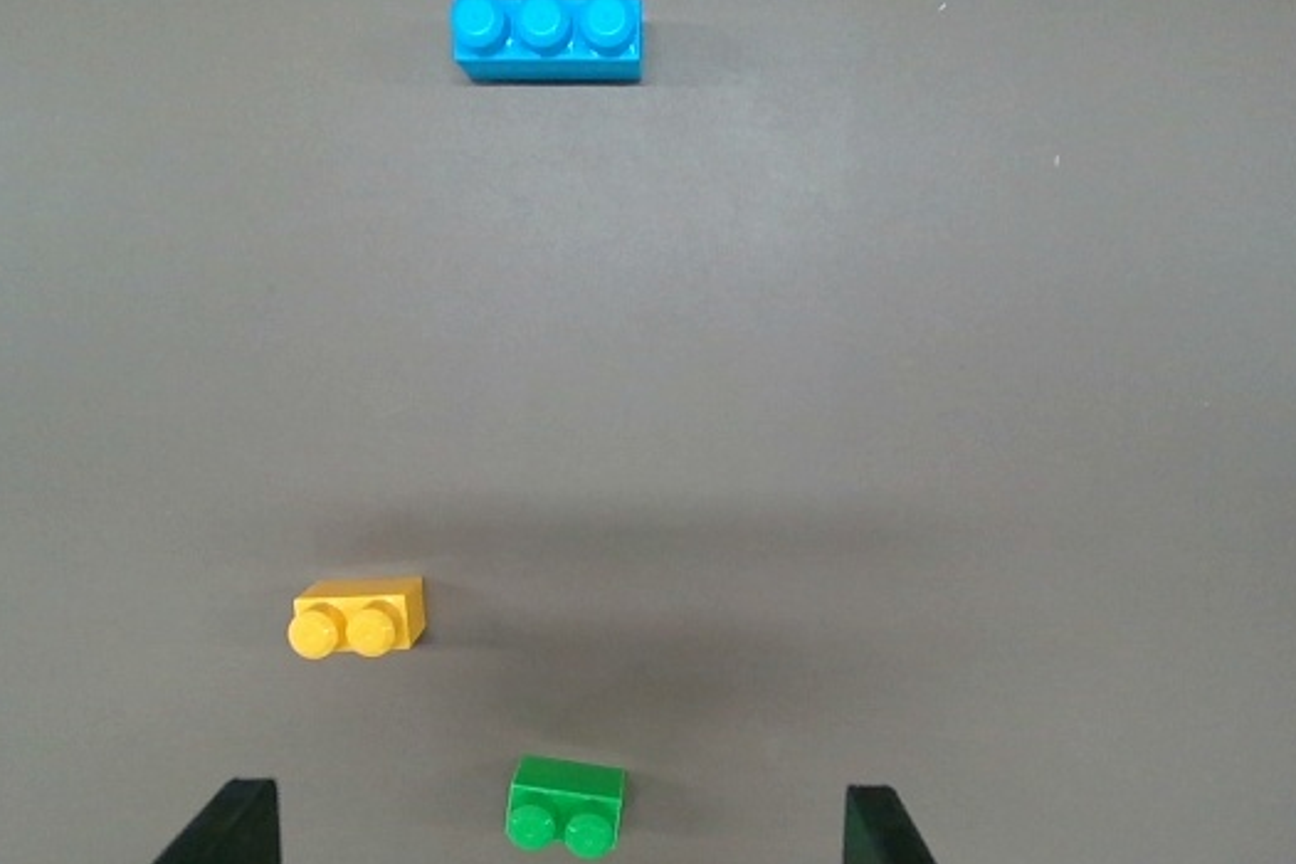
Q1. A cursor meant for the yellow block @ (361, 618) was placed on the green brick @ (569, 805) by mistake. Which direction, as seen in this photo, corrects it: right or left?
[A] right [B] left
A1. [B]

Q2. If the arm must stay on the far side of the green brick @ (569, 805) from the yellow block @ (361, 618), which side of the green brick @ (569, 805) should it be on, right or left?
[A] right [B] left
A2. [A]

Q3. Suppose the image is rotated 180 degrees. Which of the blue brick @ (546, 35) or the green brick @ (569, 805) would end up nearer the top edge?
[A] the blue brick [B] the green brick
A3. [B]

